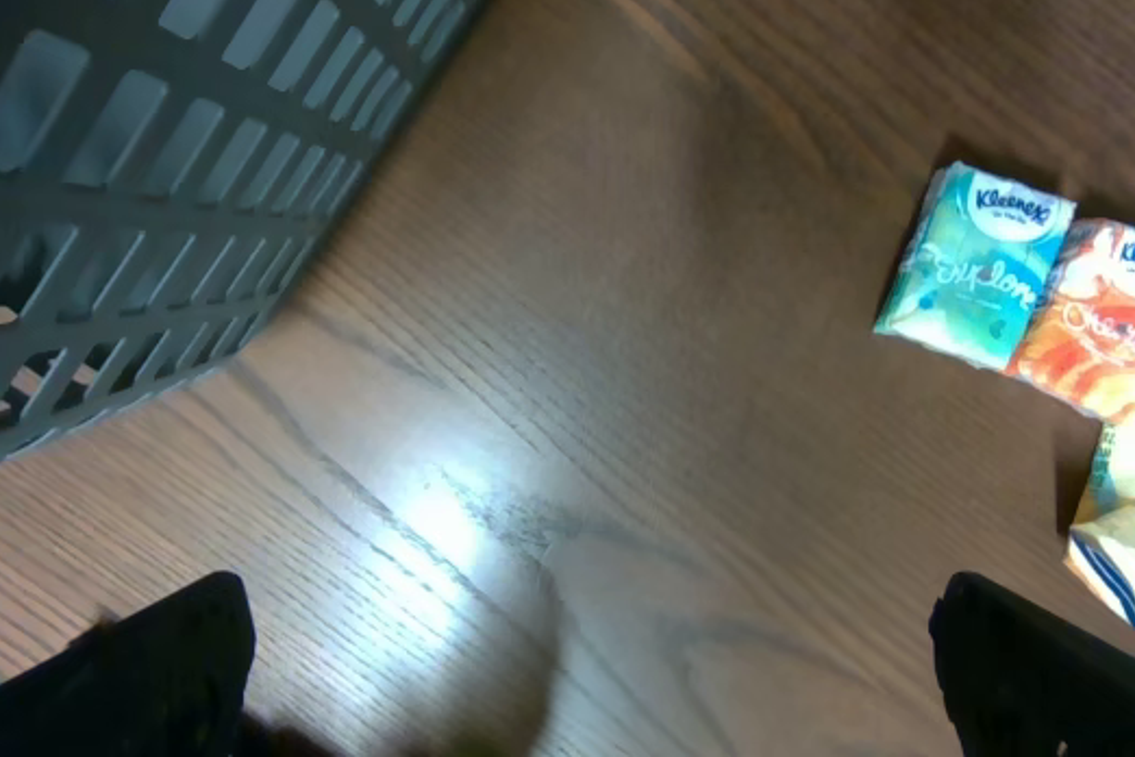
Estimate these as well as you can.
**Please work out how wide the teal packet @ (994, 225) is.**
Approx. 0.054m.

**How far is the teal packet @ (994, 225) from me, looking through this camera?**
Approx. 0.281m.

